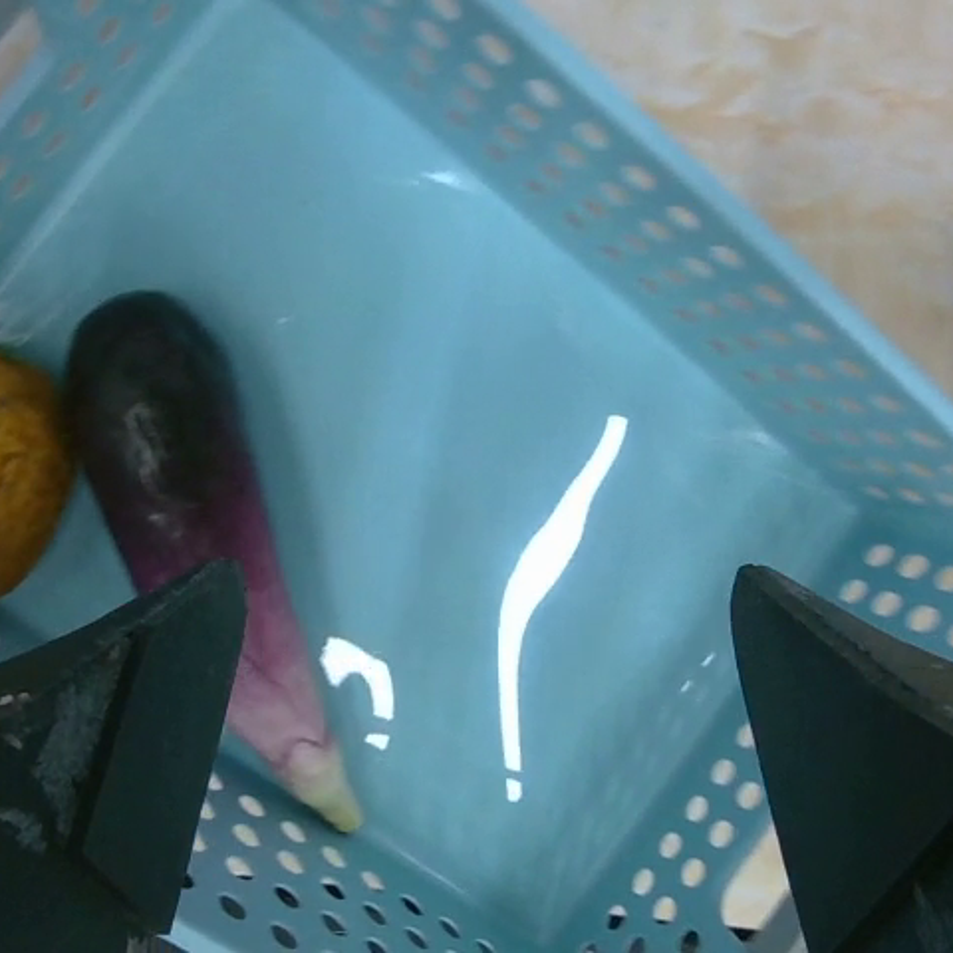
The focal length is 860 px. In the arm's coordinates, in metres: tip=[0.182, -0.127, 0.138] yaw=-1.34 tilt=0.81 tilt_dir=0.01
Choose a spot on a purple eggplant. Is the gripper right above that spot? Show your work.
Purple eggplant: pixel (189, 507)
Spot straight below the gripper: (394, 506)
Gap right in the image ≈ -0.057 m
Gap up in the image ≈ 0.005 m
Image right, in the arm's axes = (cos(yaw), sin(yaw)) = (cos(-1.34), sin(-1.34)) = (0.229, -0.973)
Image up, in the arm's axes = (-sin(yaw), cos(yaw)) = (0.973, 0.229)
Move = gap right × image right + gap up × image up = -0.057 × (0.229, -0.973) + 0.005 × (0.973, 0.229) = (-0.008, 0.057) m
New position = tip + move = (0.182, -0.127) + (-0.008, 0.057) = (0.174, -0.070) m
Length of the move = √((-0.008)² + 0.057²) = 0.058 m
Lined up (within 0.02 m)? 0.058 ≥ 0.02, so no
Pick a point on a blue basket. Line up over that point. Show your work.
Blue basket: pixel (896, 457)
Spot straight below the gripper: (394, 506)
Gap right in the image ≈ 0.138 m
Gap up in the image ≈ 0.017 m
Image right, in the arm's axes = (cos(yaw), sin(yaw)) = (cos(-1.34), sin(-1.34)) = (0.229, -0.973)
Image up, in the arm's axes = (-sin(yaw), cos(yaw)) = (0.973, 0.229)
Move = gap right × image right + gap up × image up = 0.138 × (0.229, -0.973) + 0.017 × (0.973, 0.229) = (0.048, -0.130) m
New position = tip + move = (0.182, -0.127) + (0.048, -0.130) = (0.230, -0.257) m
Length of the move = √(0.048² + (-0.130)²) = 0.139 m
Lined up before moving (within 0.02 m)? 0.139 ≥ 0.02, so no
